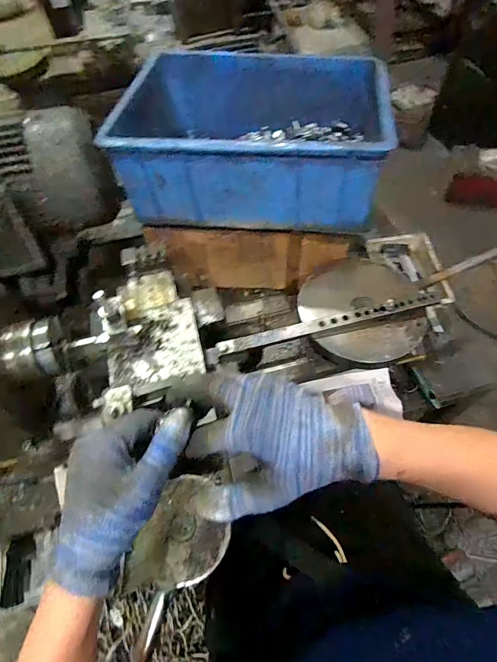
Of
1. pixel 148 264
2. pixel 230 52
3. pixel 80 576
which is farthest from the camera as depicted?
pixel 230 52

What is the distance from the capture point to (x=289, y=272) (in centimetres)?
68.4

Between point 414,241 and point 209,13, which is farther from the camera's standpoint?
point 209,13

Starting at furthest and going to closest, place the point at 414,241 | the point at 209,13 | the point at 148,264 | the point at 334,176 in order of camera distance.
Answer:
the point at 209,13 > the point at 414,241 > the point at 148,264 > the point at 334,176

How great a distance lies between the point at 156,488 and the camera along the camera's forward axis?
0.25m

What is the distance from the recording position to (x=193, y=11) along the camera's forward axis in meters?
1.06

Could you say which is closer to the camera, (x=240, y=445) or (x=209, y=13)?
(x=240, y=445)

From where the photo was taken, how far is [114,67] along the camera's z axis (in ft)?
3.18

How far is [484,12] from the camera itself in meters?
1.82

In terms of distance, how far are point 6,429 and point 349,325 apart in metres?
0.48

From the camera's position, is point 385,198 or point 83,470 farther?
point 385,198

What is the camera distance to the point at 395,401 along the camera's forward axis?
23.90 inches

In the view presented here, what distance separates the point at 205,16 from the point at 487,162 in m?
1.50

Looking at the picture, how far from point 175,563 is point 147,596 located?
0.04 meters

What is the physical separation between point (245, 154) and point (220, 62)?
0.28m

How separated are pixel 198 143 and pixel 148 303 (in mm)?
233

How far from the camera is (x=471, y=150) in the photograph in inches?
73.85

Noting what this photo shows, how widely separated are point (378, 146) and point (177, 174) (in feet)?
0.92

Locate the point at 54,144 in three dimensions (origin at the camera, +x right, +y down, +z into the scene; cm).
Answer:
(-30.4, -29.3, 60.0)

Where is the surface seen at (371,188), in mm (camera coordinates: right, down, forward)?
(177, -204, 524)

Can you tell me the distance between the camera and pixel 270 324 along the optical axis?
1.948 ft

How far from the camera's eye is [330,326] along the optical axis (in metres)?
0.53

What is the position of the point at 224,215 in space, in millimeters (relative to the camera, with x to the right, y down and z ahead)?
(-36, -185, 598)
